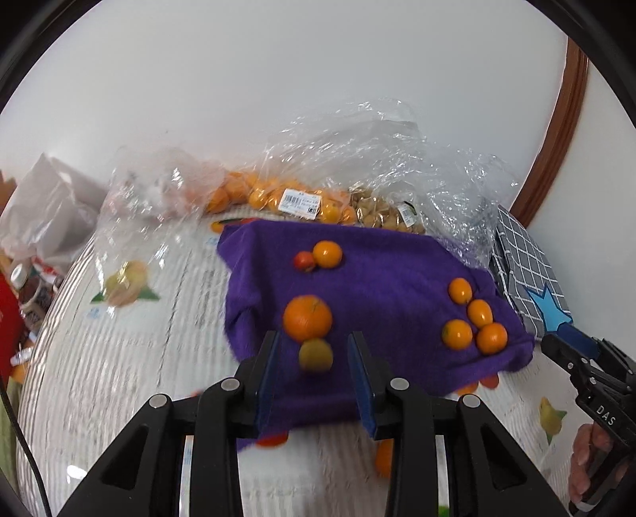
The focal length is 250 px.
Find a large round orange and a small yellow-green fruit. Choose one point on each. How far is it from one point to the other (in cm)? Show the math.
Large round orange: pixel (307, 318), depth ≈ 19.4 cm
Small yellow-green fruit: pixel (315, 354), depth ≈ 17.7 cm
Offset in the image plane ≈ 2.6 cm
Depth offset = 19.4 - 17.7 = 1.7 cm
Distance = √(offset in the image plane² + depth offset²) = √(2.6² + 1.7²) = 3.1 cm
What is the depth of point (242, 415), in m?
0.067
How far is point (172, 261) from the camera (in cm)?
24.9
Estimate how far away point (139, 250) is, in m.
0.229
